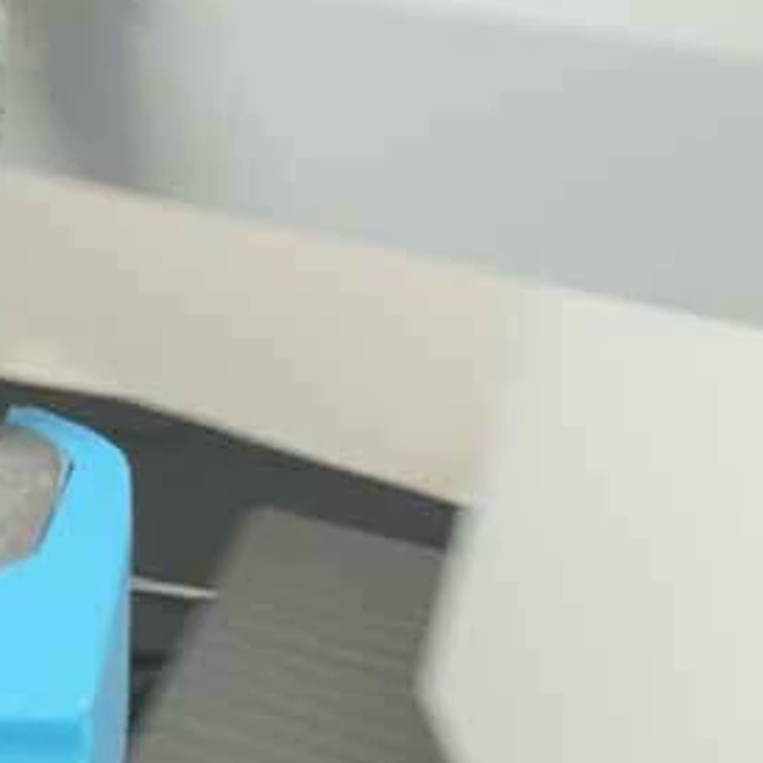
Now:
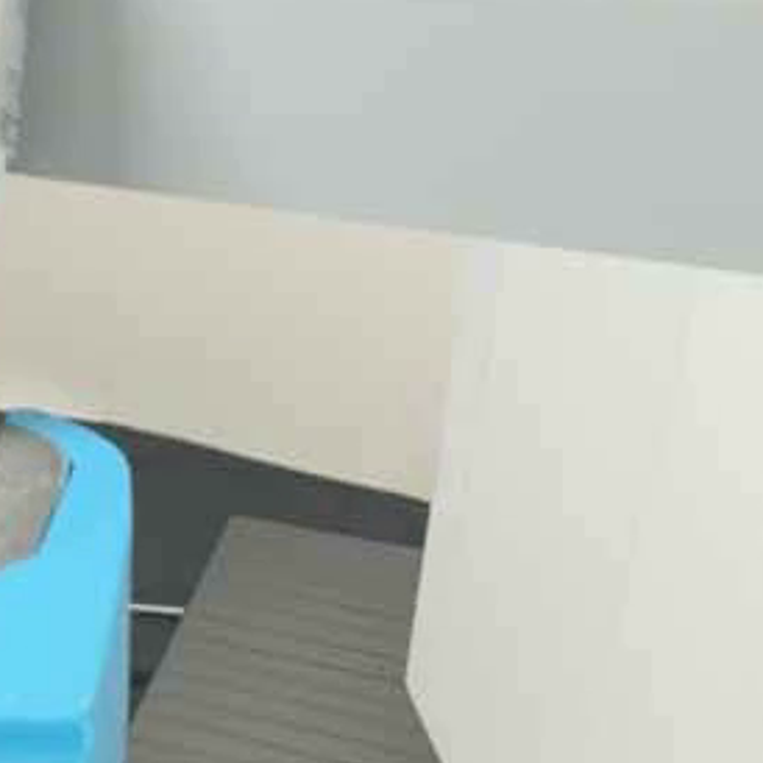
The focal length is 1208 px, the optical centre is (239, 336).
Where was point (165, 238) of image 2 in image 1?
[198, 221]
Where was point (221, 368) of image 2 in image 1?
[243, 355]
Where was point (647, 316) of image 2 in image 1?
[719, 358]
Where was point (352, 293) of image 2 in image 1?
[380, 290]
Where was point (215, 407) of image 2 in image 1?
[235, 393]
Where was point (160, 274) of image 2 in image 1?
[189, 257]
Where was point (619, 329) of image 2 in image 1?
[688, 368]
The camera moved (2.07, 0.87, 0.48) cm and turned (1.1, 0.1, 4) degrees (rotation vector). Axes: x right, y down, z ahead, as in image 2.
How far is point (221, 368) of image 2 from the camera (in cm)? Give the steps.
Same point in image 1: (243, 355)
Lens distortion: small
With the camera's turn undone = (243, 355) rotated by (-1.1, -0.1, -4) degrees = (243, 378)
Disparity in x = 243 − 221 = 22 px
Pixels from centre = 243 − 239 = 4 px
Depth = (focal length × move right − pixels from centre × move ahead) / disparity = (1208 × 2.07 − 4 × 0.48) / 22 = (2500.56 − 1.92) / 22 = 2498.64 / 22 = 113.6 cm
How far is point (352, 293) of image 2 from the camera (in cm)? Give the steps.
Same point in image 1: (380, 290)
Lens distortion: small
With the camera's turn undone = (380, 290) rotated by (-1.1, -0.1, -4) degrees = (375, 304)
Disparity in x = 375 − 352 = 23 px
Pixels from centre = 375 − 239 = 136 px
Depth = (focal length × move right − pixels from centre × move ahead) / disparity = (1208 × 2.07 − 136 × 0.48) / 23 = (2500.56 − 65.28) / 23 = 2435.28 / 23 = 105.9 cm
